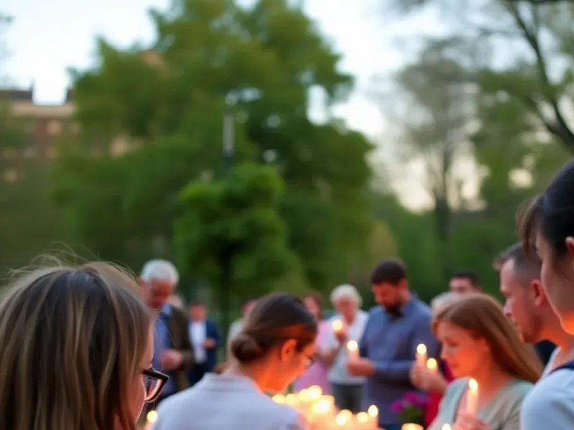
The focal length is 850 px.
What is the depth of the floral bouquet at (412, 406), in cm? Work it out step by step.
Edge pixels: (391, 406), (427, 406)
Physical size ≈ 23.2 cm
Size in the image = 427 - 391 = 36 px
Depth = focal length × physical size / size in the image = 850 × 23.2 / 36 = 547.8 cm
